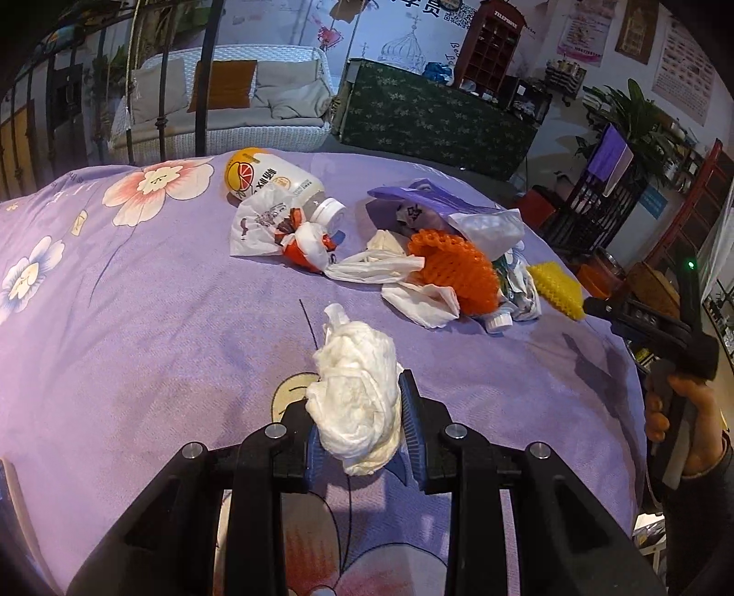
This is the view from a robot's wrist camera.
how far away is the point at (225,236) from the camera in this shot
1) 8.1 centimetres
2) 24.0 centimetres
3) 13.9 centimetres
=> 2
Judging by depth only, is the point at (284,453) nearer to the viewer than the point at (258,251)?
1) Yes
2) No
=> 1
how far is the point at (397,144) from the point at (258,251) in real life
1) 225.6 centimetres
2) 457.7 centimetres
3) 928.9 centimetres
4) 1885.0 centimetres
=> 1
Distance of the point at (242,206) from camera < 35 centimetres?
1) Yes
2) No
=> 1
